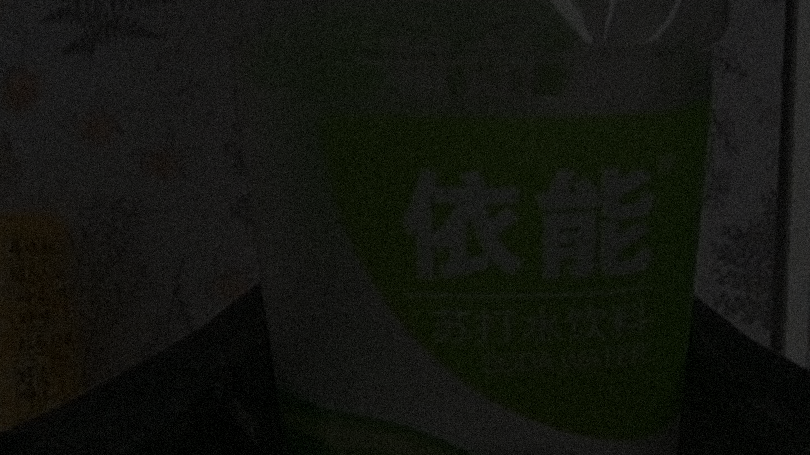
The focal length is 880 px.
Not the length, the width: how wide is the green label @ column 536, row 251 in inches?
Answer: About 1.4 inches.
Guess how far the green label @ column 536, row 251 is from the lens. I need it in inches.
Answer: About 3.5 inches.
